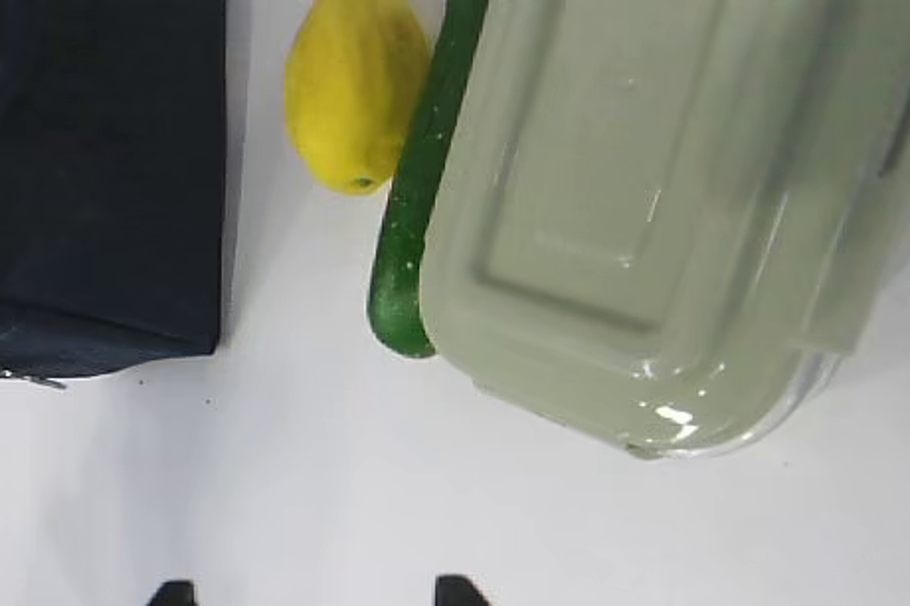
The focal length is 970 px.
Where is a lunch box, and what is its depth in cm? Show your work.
Position in the image: (647, 201)
Edges: (428, 229), (909, 229)
Apparent size = 909 - 428 = 481 px
True size ~ 10.6 cm
Depth = focal length * true size / apparent size = 970 * 10.6 / 481 = 21.4 cm
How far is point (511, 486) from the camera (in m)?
0.299
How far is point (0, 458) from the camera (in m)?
0.601
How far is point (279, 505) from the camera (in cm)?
38.8
